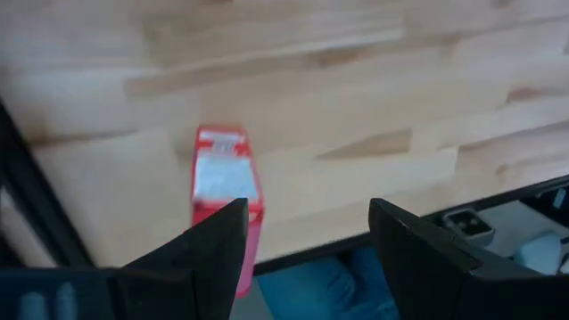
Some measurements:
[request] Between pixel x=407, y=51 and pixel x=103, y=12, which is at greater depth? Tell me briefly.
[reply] It's pixel x=407, y=51.
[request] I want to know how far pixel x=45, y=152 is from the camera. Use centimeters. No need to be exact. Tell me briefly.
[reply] I'd estimate 24 cm.
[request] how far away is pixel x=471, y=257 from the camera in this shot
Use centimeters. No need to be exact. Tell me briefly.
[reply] That's 6 cm.
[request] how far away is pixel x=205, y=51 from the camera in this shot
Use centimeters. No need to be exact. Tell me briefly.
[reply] Roughly 24 cm from the viewpoint.
